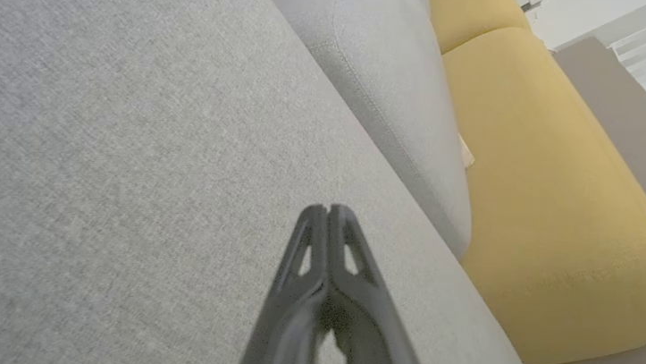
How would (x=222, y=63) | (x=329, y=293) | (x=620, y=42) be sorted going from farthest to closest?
(x=620, y=42) > (x=222, y=63) > (x=329, y=293)

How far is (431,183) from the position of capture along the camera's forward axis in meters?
0.77

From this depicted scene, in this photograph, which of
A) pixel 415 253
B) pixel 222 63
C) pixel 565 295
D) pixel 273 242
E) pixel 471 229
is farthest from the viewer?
pixel 471 229

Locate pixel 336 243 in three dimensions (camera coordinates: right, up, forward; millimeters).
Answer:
(3, -12, 88)

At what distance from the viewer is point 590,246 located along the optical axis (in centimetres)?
79.9

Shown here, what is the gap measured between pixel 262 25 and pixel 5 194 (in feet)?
0.80

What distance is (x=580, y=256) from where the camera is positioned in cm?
79.8

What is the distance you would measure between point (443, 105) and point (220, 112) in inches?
34.34

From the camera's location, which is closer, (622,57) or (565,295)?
(565,295)

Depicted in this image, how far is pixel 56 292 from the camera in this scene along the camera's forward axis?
13.8 cm

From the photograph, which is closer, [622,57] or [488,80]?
[488,80]

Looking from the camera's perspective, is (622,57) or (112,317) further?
(622,57)

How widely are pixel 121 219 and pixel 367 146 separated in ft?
0.99

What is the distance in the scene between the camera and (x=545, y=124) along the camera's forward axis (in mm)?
1096

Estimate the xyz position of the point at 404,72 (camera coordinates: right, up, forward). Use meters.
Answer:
(0.146, 0.196, 0.782)

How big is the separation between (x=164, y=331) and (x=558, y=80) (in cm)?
136.5

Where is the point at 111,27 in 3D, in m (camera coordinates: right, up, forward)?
(-0.096, 0.070, 0.196)

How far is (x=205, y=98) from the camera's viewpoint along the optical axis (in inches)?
9.15

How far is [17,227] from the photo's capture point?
0.14m

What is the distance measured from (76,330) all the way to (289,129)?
18.6 centimetres

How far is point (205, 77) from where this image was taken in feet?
0.79

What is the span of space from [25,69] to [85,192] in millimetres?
49

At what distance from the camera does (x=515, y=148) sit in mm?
1087
